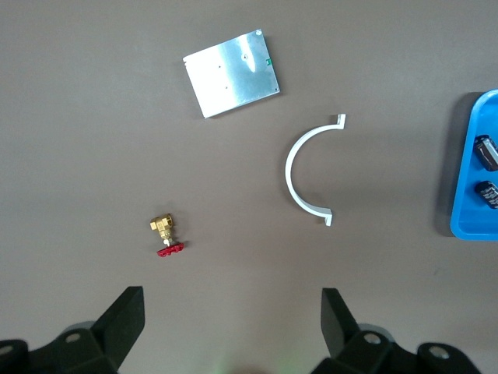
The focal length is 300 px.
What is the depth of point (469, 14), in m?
0.48
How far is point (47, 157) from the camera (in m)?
0.56
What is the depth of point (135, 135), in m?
0.54
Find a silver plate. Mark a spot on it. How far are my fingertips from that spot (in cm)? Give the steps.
Where the fingertips would meet: at (232, 304), depth ≈ 16.4 cm
Silver plate: at (232, 73), depth ≈ 47.7 cm
Forward = object depth - fingertip depth = 47.7 - 16.4 = 31.3 cm
Right of the fingertips ≈ -2.0 cm
Down from the fingertips ≈ -24.7 cm
Total distance = √(forward² + right² + down²) = √(31.3² + (-2.0)² + (-24.7)²) = 39.9 cm
